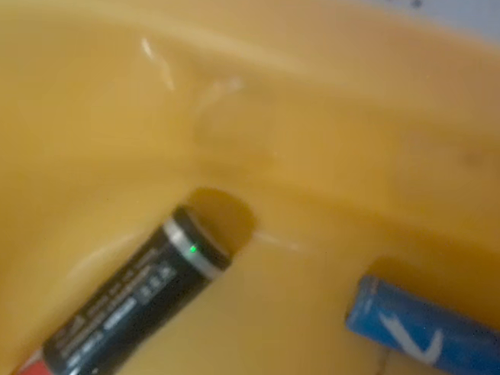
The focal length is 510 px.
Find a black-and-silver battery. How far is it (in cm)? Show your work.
Location: (181, 260)
Edges: (81, 307), (128, 356)
Span in pixels = sqrt((128 - 81)^2 + (356 - 307)^2) = 68 px
True span: about 1.2 cm
Depth = focal length * true span / span in pixels = 510 * 1.2 / 68 = 9.0 cm
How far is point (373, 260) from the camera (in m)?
0.099
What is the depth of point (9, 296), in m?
0.093
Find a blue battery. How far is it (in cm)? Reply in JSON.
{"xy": [389, 317], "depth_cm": 9.1}
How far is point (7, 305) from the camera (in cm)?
9.3
